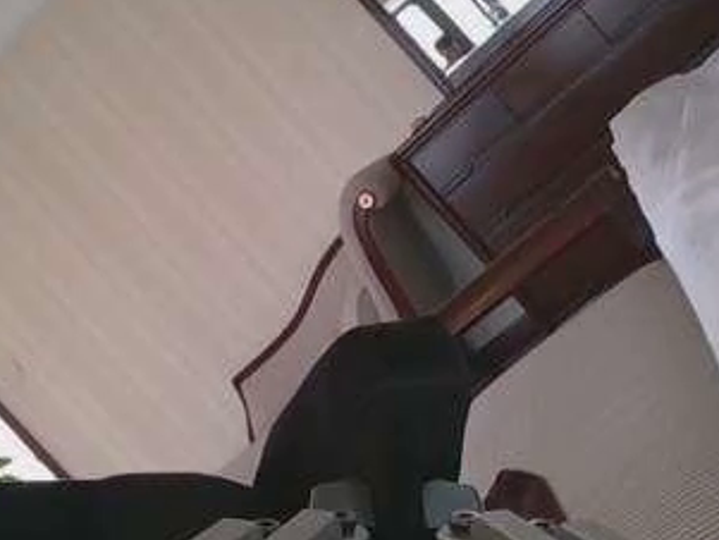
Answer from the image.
Query: Distance, the spot at pixel 120,409 to the spot at pixel 588,5? In meters, please. Number only.
Result: 2.46
Query: i need the depth for the spot at pixel 588,5
In meters, please. Number only.
Result: 2.85
Query: Find the distance between the spot at pixel 486,75 and the camera. In meters, please. Number only.
Result: 2.96
Query: Which is at a greater distance from the camera, the spot at pixel 120,409 or the spot at pixel 584,445?
Result: spot at pixel 120,409
Query: Which has the lower depth value, the spot at pixel 242,60 or the spot at pixel 617,361?
Result: spot at pixel 617,361
Query: What distance separates the spot at pixel 242,60 from the spot at pixel 584,445? In meters, please. Number only.
Result: 2.79
Query: Where along the depth axis is the spot at pixel 170,259, counting from the camera? In meters, please. Number only.
Result: 3.77
